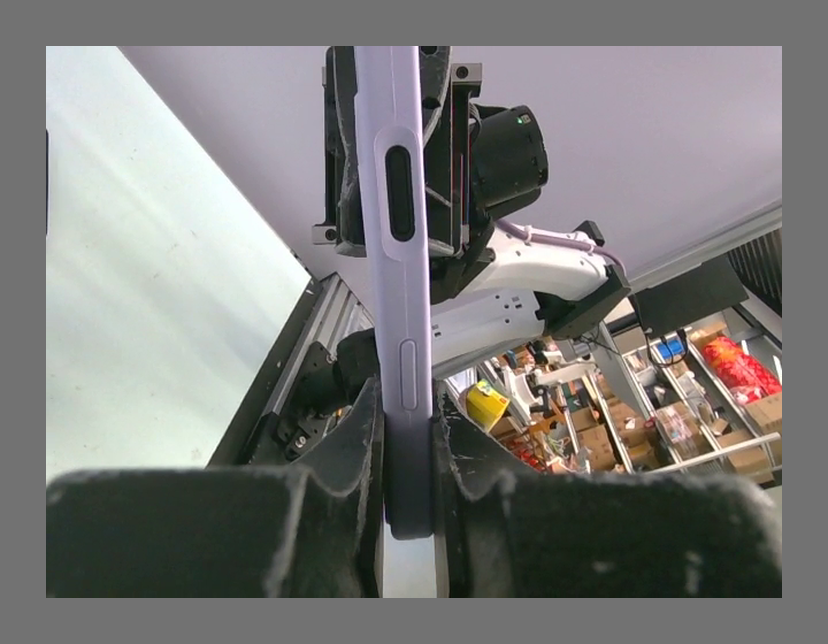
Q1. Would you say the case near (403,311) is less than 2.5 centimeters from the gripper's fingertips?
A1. No.

